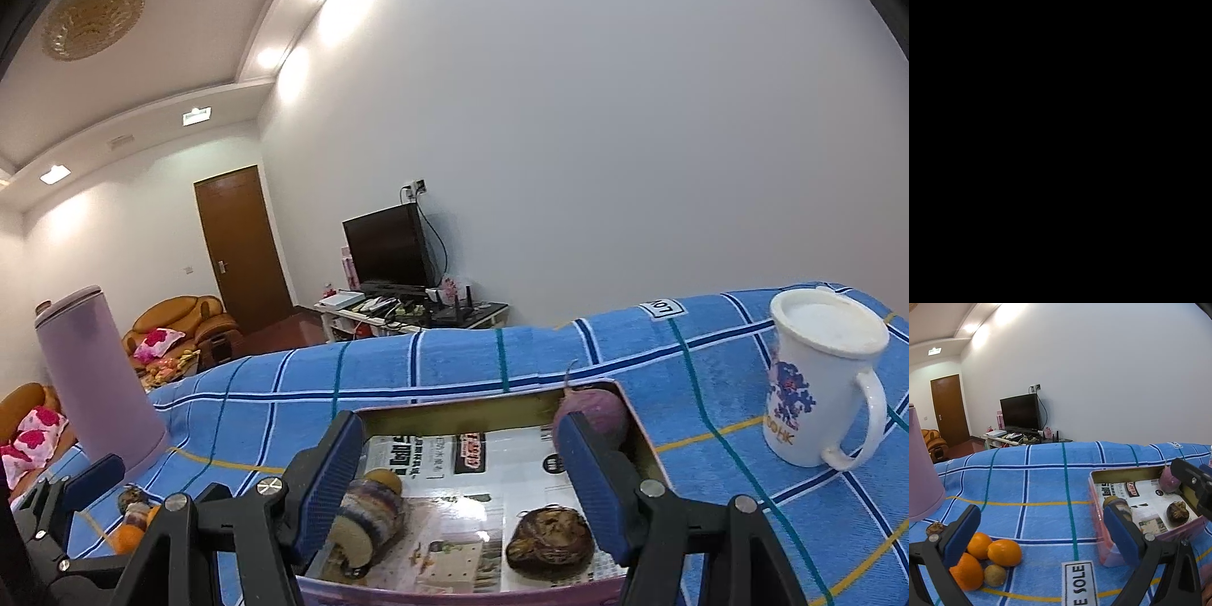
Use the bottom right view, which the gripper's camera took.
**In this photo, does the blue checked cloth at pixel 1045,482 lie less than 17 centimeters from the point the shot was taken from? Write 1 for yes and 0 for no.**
0

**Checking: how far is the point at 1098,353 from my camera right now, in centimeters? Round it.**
It's roughly 110 centimeters from the lens.

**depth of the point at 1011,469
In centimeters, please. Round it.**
It's 29 centimeters away.

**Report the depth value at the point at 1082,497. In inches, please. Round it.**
Looks like 10 inches.

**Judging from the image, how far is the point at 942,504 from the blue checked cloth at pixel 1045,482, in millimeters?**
They're about 234 millimeters apart.

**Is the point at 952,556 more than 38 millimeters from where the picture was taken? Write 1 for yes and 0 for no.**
1

